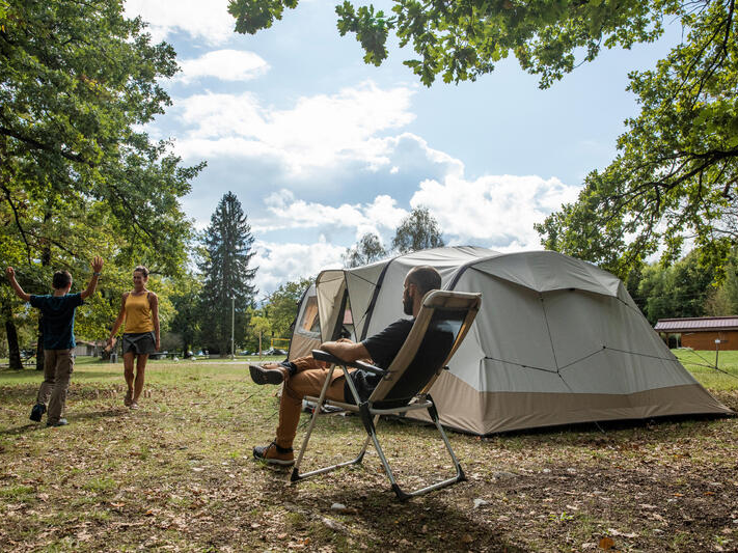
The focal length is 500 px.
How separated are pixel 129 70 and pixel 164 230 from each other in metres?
3.38

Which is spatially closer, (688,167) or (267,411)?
(267,411)

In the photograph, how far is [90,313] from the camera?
17.4 m

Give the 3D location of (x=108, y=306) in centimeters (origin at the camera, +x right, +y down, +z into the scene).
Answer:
(-890, 103, 1708)

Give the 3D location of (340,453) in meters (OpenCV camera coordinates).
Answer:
(-0.25, 1.60, 4.52)

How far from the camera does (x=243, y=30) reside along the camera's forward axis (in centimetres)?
392

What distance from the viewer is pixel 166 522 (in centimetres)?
279

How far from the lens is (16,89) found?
8.39 meters

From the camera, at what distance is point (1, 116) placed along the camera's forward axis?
855 centimetres

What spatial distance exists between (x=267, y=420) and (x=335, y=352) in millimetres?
3517

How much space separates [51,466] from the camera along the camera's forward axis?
3.87m

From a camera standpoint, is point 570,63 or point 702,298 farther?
point 702,298

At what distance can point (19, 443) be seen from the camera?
466 cm

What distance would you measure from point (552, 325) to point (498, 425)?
1.53m

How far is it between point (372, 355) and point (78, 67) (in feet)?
29.2

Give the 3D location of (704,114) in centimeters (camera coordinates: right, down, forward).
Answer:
(275, -133, 412)

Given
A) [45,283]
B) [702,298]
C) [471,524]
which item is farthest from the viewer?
[702,298]

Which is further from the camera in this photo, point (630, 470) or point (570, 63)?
point (570, 63)

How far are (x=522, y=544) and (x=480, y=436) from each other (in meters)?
2.66

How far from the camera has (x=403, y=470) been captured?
4.00 meters

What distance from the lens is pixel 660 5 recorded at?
29.0ft

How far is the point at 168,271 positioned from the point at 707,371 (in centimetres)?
1456

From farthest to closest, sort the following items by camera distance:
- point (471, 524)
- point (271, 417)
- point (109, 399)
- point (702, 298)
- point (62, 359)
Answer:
point (702, 298), point (109, 399), point (271, 417), point (62, 359), point (471, 524)
